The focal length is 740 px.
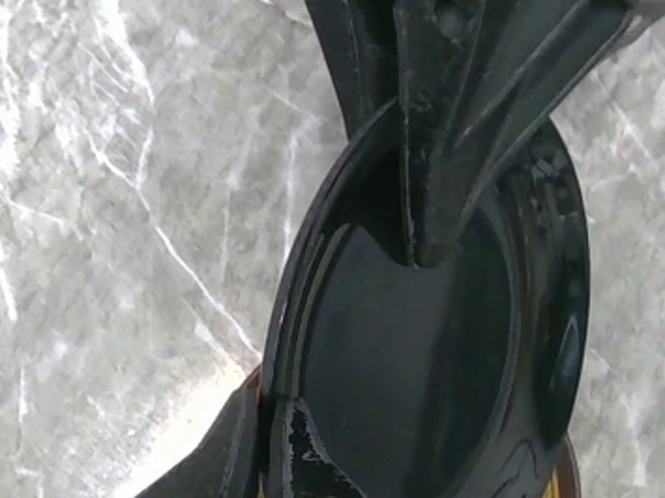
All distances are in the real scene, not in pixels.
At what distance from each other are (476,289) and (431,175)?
43mm

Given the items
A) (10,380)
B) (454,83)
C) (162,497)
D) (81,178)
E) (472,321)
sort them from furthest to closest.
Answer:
(81,178) > (10,380) > (472,321) > (454,83) > (162,497)

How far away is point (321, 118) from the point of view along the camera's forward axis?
1.164 feet

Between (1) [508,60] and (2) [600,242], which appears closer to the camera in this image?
(1) [508,60]

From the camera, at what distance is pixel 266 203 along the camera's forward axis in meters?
0.34

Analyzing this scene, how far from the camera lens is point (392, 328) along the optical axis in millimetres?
176

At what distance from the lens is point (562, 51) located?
0.17 metres

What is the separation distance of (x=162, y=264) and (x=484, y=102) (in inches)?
8.38

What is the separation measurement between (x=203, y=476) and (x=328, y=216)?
70 mm

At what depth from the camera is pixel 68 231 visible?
0.34 m

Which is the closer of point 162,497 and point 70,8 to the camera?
point 162,497

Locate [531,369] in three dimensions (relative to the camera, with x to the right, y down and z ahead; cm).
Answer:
(5.8, 3.5, 21.4)

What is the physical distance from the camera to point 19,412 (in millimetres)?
322

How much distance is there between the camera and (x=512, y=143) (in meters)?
0.18

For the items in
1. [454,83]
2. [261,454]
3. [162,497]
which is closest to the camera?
[162,497]

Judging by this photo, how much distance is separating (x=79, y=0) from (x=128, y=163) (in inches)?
3.43

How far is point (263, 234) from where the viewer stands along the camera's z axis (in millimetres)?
342

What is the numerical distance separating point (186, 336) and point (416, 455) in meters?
0.17

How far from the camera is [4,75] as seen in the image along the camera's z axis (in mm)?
357

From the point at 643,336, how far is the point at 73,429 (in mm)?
262

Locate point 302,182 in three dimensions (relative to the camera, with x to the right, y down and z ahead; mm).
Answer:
(-14, -30, 348)

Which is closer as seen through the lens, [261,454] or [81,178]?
[261,454]

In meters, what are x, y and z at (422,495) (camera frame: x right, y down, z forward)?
(0.023, 0.063, 0.183)
